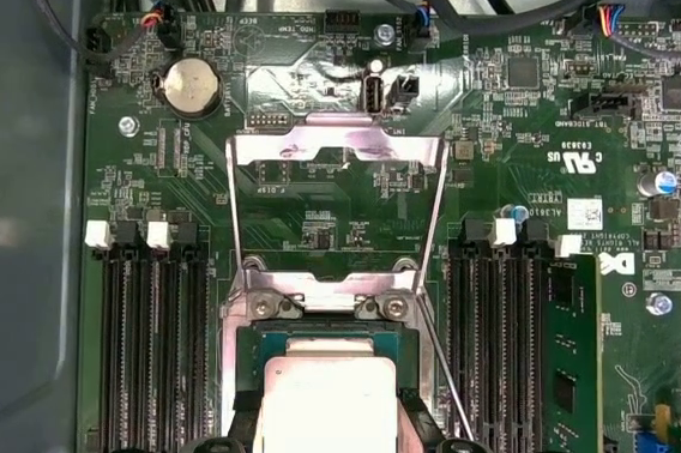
A grasp on the chip at (522, 68) requires a jaw opening of about 0.5 in.
In camera coordinates, the motherboard has a depth of 6.8 in.
In this image, the depth of the chip at (522, 68) is roughly 6.9 in.
